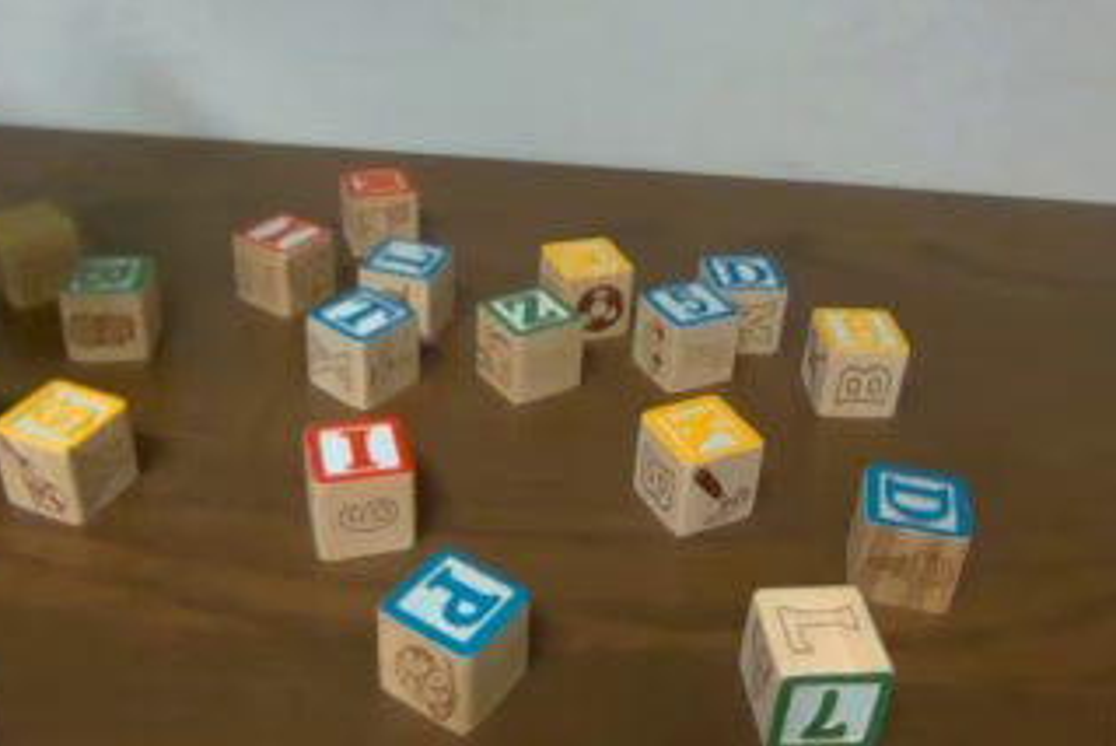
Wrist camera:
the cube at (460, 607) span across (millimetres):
40
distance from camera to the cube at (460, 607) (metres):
0.293
